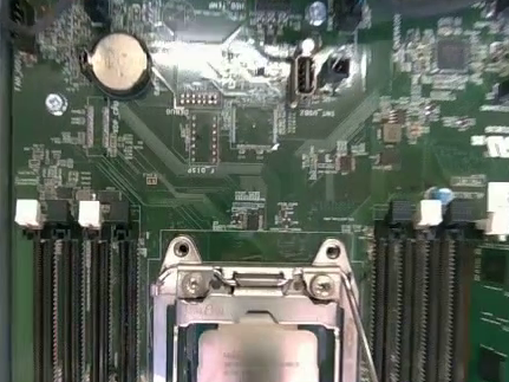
In a top-bottom mirrored copy of this photo, which side shows the green motherboard @ x=446, y=146, left or right?
Right

Which side of centre would the green motherboard @ x=446, y=146 appear on in a copy of this photo wrongly mirrored left-to-right twice, left or right?
Right

